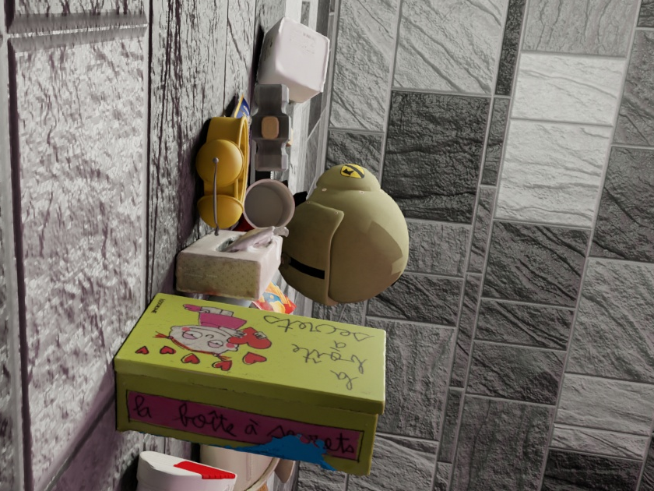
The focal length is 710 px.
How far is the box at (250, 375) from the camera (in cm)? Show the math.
Edges: (116, 354), (385, 405)
Physical size ≈ 23.9 cm
Size in the image = sqrt((385 - 116)^2 + (405 - 354)^2) = 274 px
Depth = focal length * physical size / size in the image = 710 * 23.9 / 274 = 61.9 cm
